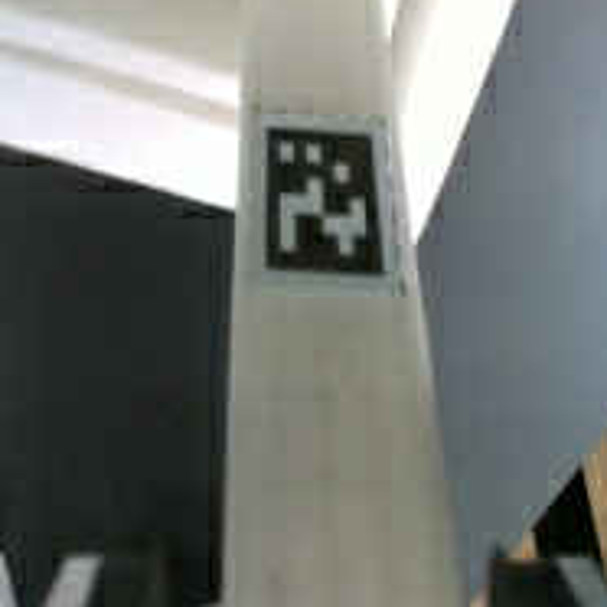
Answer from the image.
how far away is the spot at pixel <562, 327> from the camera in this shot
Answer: approx. 262 mm
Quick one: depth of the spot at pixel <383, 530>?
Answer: approx. 68 mm
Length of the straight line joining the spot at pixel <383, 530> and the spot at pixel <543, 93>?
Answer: approx. 162 mm
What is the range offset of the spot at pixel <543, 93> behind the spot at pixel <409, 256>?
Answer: approx. 109 mm
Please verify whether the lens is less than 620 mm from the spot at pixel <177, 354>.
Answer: yes
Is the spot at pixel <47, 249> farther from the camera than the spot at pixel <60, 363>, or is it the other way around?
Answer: the spot at pixel <60, 363>
